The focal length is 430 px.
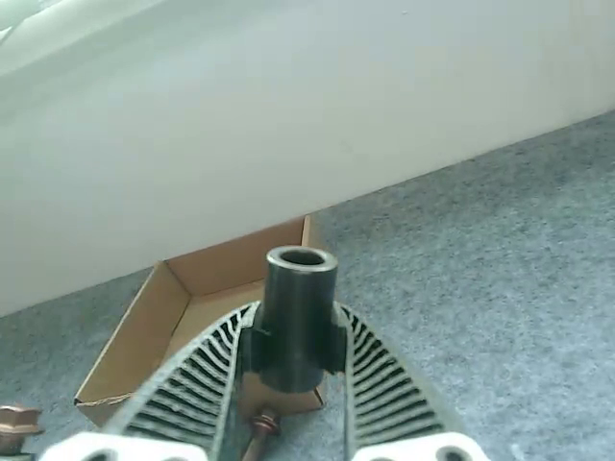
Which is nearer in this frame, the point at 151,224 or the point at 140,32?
the point at 140,32

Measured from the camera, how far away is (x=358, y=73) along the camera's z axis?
0.405 metres

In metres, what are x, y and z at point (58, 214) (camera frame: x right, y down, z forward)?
(-0.296, -0.019, 0.495)

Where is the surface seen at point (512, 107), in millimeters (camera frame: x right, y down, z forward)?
(186, -119, 417)

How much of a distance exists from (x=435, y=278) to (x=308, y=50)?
0.234 m

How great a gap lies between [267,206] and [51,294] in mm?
314

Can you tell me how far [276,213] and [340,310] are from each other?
0.372 m

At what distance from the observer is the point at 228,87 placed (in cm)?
41.5

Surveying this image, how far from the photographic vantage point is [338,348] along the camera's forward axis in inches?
4.44

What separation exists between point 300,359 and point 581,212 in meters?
0.284

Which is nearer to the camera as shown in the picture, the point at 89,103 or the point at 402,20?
the point at 402,20

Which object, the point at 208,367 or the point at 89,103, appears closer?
the point at 208,367

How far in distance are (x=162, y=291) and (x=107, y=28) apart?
241 millimetres

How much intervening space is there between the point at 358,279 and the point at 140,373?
0.183 meters

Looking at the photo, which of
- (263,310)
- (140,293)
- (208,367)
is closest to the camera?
(208,367)

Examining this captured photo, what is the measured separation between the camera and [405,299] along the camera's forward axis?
31.3 cm

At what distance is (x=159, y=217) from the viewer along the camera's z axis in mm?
493

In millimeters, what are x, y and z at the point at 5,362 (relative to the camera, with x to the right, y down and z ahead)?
(-337, 142, 464)

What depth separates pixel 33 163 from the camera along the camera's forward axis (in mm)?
463

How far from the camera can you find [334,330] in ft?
0.372

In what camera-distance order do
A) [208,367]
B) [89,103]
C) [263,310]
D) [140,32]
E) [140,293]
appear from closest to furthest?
1. [208,367]
2. [263,310]
3. [140,293]
4. [140,32]
5. [89,103]

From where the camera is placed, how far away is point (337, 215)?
456mm

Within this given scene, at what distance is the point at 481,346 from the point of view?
0.838ft
